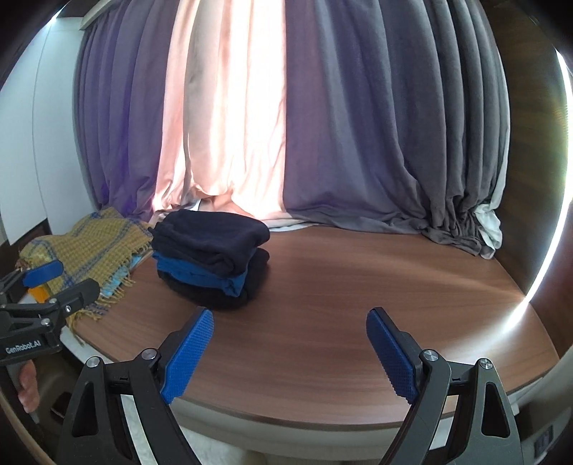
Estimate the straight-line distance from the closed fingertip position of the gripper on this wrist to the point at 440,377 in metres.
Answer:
0.093

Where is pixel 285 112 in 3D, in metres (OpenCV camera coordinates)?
(-0.008, -0.423, 0.627)

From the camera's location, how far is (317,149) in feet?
2.033

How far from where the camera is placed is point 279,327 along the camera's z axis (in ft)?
1.288

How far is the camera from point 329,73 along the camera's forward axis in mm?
479

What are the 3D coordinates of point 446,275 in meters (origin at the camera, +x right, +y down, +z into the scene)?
(0.427, 0.087, 0.483)

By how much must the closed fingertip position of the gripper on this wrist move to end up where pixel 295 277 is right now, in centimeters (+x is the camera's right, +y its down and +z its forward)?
(1.7, 4.3, 39.6)

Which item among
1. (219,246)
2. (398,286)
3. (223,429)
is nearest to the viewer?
(223,429)

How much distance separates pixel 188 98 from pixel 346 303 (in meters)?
0.699

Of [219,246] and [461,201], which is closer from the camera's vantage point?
[219,246]

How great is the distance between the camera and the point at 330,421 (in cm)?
23.1

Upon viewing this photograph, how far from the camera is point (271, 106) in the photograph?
59.5 centimetres

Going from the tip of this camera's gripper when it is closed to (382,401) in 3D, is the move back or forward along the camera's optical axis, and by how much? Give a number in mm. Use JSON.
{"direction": "forward", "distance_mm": 115}

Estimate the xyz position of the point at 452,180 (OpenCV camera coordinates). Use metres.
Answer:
(0.491, -0.189, 0.507)

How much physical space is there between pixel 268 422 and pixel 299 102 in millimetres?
784

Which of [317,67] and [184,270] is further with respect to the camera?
[317,67]

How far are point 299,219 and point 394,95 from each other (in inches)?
21.00

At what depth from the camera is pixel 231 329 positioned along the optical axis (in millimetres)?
388

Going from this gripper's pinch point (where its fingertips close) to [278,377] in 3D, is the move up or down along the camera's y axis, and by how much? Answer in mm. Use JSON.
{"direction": "down", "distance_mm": 173}

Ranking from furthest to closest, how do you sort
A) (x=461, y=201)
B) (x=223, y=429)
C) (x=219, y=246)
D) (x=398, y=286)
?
(x=461, y=201), (x=398, y=286), (x=219, y=246), (x=223, y=429)

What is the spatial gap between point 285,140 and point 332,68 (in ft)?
0.950

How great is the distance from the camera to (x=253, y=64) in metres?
0.501

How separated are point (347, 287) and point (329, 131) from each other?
1.414 ft

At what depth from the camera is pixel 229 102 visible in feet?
1.862

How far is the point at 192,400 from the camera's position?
25.8cm

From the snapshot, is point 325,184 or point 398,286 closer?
point 398,286

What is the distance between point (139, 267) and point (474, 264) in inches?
41.34
